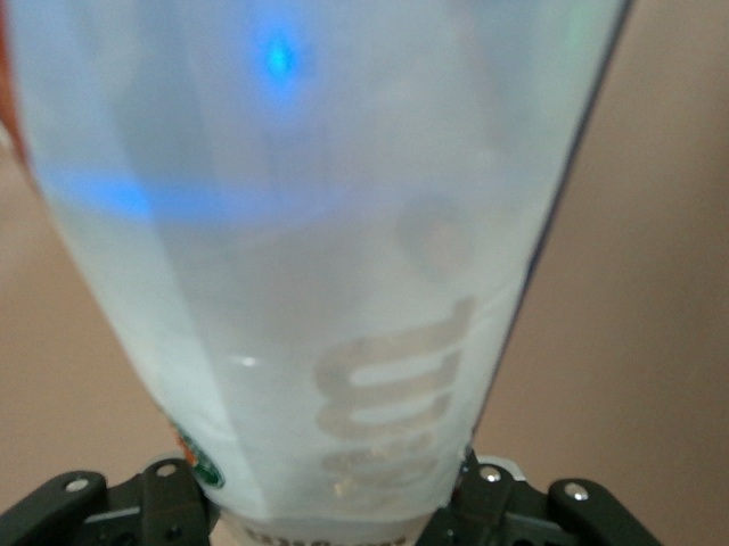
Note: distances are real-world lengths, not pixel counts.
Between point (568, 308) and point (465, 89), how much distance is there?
8.37 inches

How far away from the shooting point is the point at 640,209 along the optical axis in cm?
31.8

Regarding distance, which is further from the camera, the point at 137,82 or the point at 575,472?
the point at 575,472

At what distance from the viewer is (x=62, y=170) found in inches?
4.84

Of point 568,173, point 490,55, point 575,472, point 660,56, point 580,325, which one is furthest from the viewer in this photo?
point 660,56

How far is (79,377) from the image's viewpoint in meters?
0.31

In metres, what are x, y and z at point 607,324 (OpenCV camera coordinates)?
(0.163, 0.032, 0.298)

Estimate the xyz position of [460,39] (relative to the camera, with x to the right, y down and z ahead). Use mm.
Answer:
(28, -72, 131)

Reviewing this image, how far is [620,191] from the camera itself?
0.32m

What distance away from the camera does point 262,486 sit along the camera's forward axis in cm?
10.6

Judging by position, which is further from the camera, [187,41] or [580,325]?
[580,325]

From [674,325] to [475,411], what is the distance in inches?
7.61

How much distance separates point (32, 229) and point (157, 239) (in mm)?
314

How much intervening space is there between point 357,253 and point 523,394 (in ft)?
0.72

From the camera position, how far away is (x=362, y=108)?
0.12 m

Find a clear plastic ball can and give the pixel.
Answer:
[343, 286]

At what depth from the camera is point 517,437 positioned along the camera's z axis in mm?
283

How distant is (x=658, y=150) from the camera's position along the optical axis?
0.33 metres
